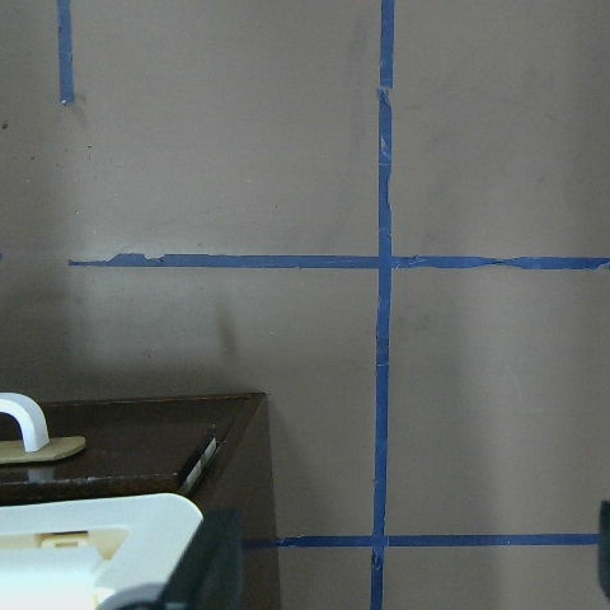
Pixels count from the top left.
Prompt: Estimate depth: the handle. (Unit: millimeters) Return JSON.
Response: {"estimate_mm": 360}

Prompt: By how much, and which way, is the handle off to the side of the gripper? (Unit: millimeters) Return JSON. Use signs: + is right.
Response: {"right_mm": -231}

